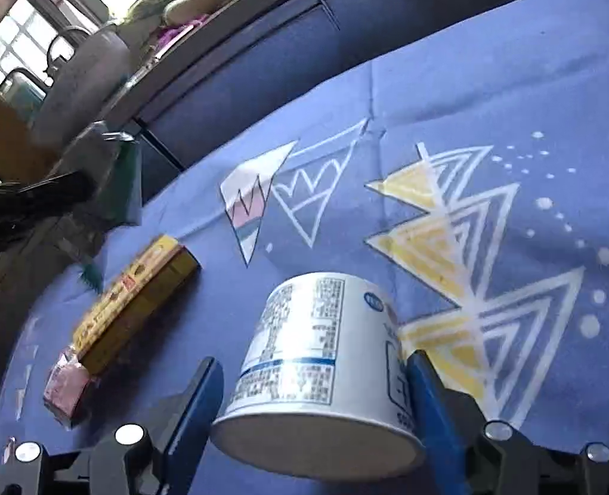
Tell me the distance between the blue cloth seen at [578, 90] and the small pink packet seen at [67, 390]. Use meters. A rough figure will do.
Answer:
about 0.41 meters
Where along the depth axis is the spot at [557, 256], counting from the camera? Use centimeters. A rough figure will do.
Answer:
about 11 centimeters
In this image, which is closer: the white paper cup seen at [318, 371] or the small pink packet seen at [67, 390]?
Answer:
the white paper cup
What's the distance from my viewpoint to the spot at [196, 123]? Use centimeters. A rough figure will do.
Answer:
about 61 centimeters
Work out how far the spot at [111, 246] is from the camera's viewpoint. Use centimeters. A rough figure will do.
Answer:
about 45 centimeters
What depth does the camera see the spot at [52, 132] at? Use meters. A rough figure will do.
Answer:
about 0.63 meters
